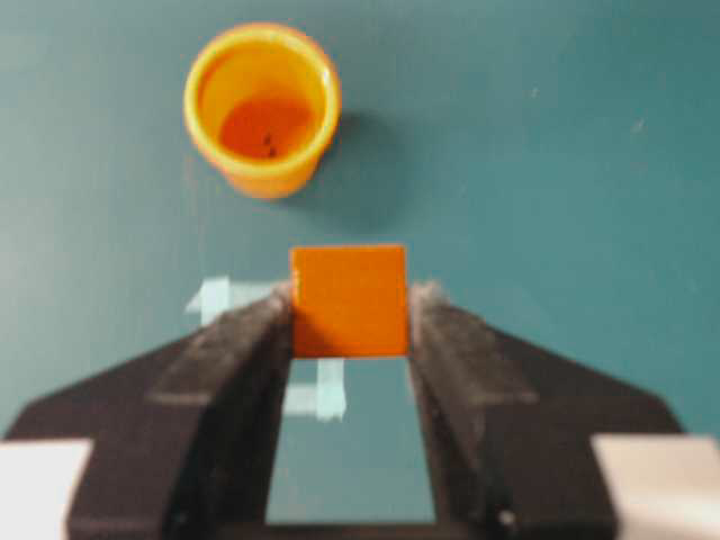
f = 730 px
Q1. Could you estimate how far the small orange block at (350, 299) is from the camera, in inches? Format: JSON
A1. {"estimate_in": 6.1}

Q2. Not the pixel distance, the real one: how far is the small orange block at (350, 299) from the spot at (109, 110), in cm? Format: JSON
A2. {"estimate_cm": 23.7}

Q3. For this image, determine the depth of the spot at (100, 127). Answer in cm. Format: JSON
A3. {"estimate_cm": 34.2}

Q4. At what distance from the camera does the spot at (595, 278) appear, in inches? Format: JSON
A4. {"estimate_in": 13.7}

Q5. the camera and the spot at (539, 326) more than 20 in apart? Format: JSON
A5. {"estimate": false}

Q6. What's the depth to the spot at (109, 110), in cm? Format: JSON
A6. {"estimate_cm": 34.4}

